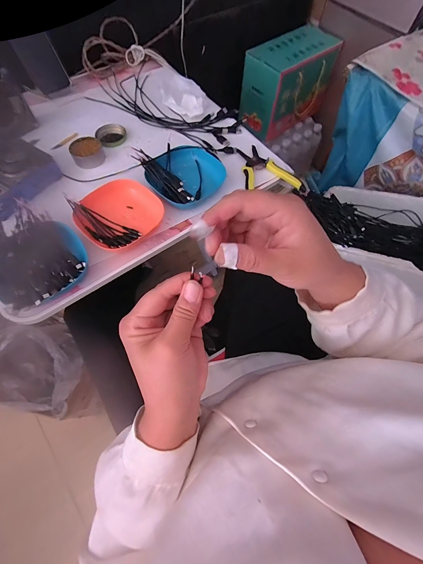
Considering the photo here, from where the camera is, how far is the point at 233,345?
1.881ft

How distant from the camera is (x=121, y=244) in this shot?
1.479 feet

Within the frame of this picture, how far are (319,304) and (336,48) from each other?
104.5 cm

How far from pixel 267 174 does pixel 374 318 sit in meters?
0.388

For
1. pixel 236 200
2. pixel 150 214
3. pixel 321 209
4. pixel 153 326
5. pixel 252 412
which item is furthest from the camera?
pixel 321 209

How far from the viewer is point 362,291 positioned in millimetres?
252

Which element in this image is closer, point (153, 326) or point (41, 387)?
point (153, 326)

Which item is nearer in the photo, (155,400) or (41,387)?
(155,400)

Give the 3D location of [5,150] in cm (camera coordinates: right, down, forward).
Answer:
(-37.4, -23.8, 47.2)

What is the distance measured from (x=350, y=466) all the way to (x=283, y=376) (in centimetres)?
10.3

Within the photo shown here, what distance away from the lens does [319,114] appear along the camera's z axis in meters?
1.053

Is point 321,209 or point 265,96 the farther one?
point 265,96

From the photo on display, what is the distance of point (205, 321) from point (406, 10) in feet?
3.773

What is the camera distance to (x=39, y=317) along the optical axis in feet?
1.261

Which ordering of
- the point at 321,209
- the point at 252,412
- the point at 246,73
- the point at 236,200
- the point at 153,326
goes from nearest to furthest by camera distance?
1. the point at 236,200
2. the point at 153,326
3. the point at 252,412
4. the point at 321,209
5. the point at 246,73

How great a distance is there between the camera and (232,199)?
193 mm

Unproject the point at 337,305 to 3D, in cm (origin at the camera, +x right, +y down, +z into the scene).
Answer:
(12.6, 2.3, 25.9)

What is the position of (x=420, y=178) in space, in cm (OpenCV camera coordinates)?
(57.8, -28.7, 71.8)

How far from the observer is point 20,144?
0.476m

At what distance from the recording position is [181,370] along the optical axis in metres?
0.202

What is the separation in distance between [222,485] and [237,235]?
0.211m

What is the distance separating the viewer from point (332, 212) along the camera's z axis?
0.631 metres

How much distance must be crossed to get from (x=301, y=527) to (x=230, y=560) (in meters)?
0.052
